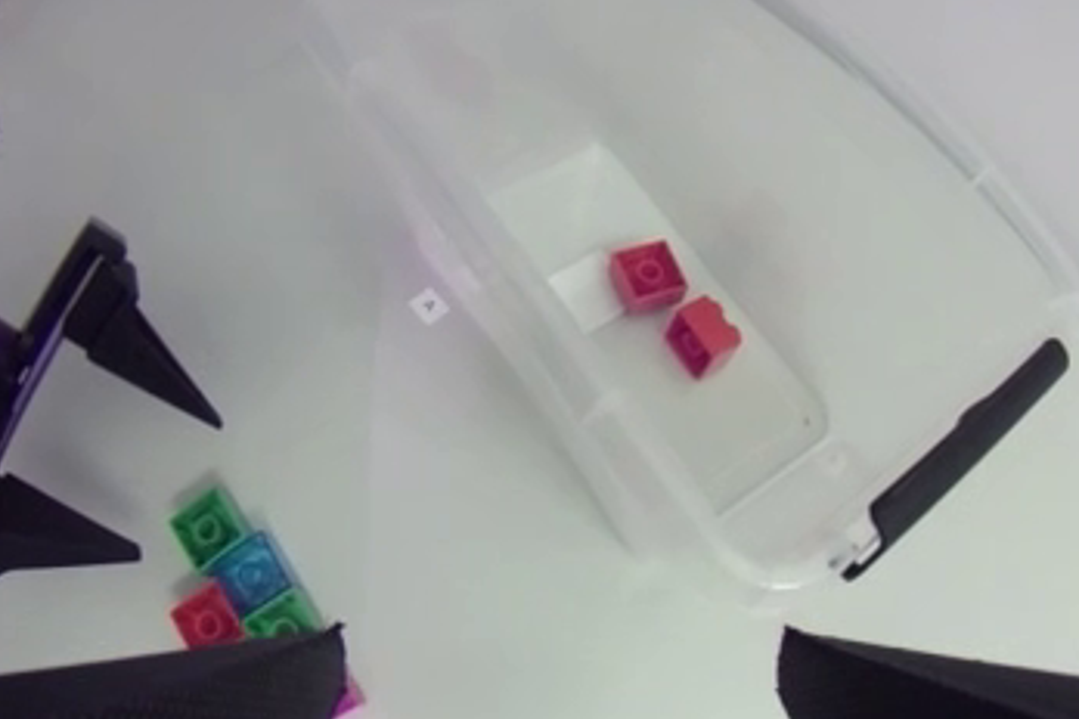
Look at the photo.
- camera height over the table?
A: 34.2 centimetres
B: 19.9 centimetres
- A
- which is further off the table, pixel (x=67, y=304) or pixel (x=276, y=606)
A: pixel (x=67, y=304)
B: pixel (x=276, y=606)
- A
